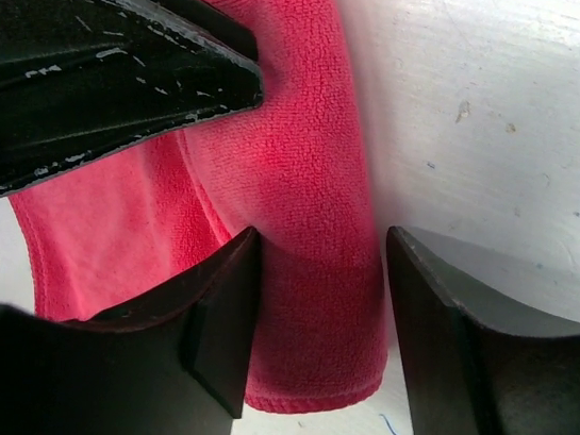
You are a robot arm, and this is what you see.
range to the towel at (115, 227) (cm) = 20.4
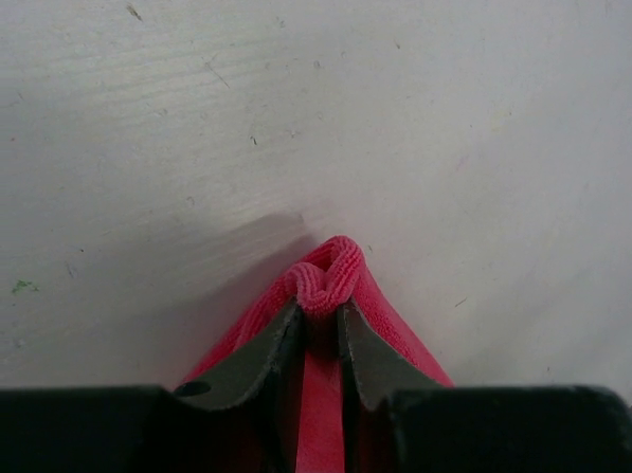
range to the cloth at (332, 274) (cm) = 14.9
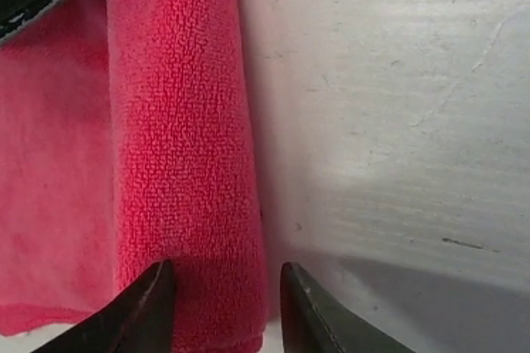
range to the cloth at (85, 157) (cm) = 21.5
